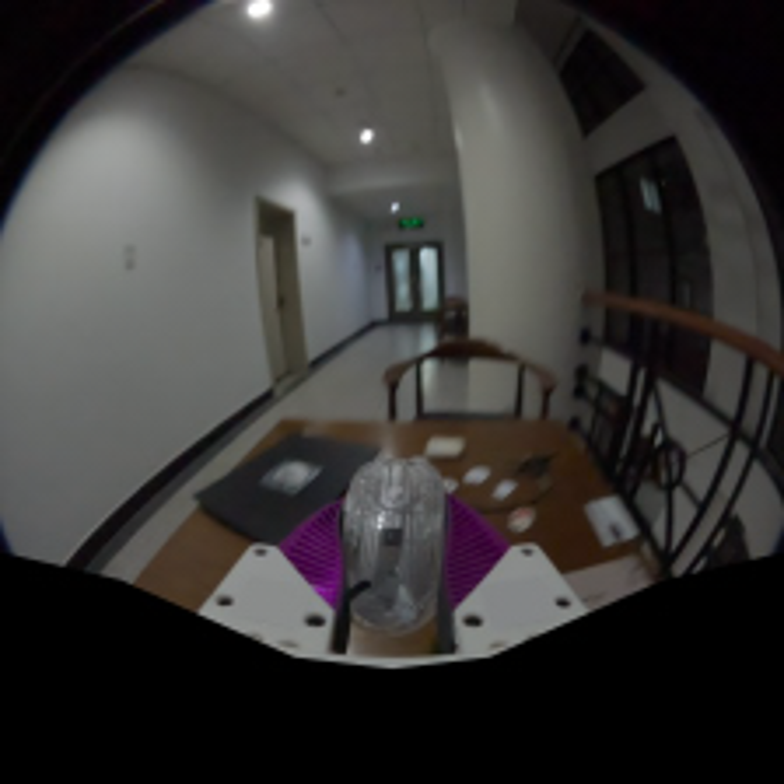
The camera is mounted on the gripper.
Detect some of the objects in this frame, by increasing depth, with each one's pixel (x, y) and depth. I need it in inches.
1. white card: [607, 516], 14.0 in
2. white card: [502, 488], 18.6 in
3. white card: [477, 474], 20.3 in
4. wooden chair: [484, 351], 52.2 in

